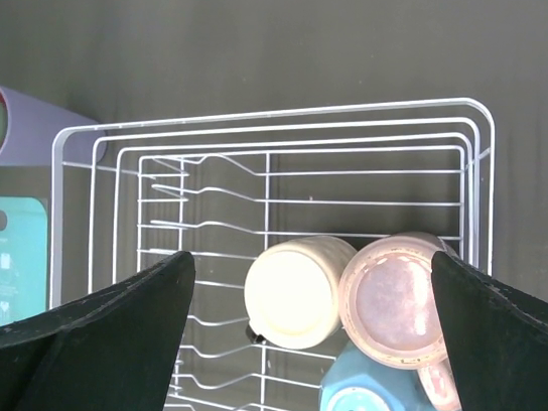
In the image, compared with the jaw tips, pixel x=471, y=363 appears lower.
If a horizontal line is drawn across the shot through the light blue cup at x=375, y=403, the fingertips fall above it.
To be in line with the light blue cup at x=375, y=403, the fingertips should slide 3.8 cm right.
